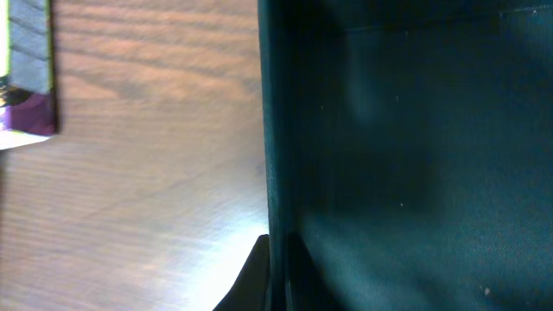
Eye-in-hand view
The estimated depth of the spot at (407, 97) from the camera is 5.4 in.
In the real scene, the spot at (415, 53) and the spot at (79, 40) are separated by 8.0 in, point to point.
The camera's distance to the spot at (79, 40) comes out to 7.2 in.
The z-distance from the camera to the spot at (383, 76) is 5.5 in.
